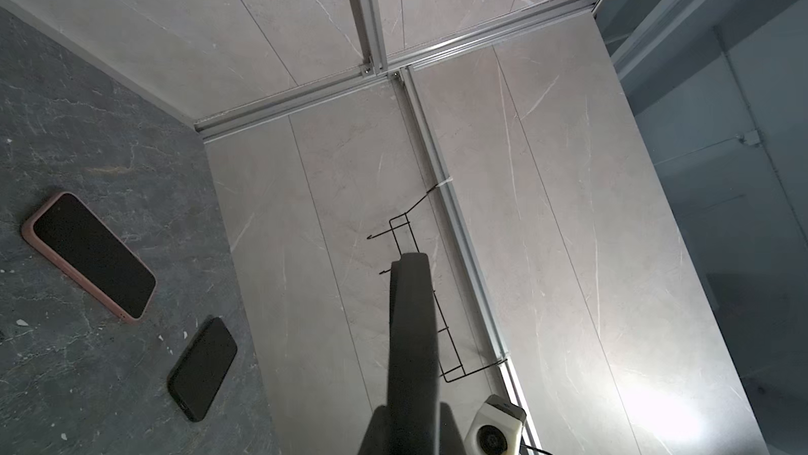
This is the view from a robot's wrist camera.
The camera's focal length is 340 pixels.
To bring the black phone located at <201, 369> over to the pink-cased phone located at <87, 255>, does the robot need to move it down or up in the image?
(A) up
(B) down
A
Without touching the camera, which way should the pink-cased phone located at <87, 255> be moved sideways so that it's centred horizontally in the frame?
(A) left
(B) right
B
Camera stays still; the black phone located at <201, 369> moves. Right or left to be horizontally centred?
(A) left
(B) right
B
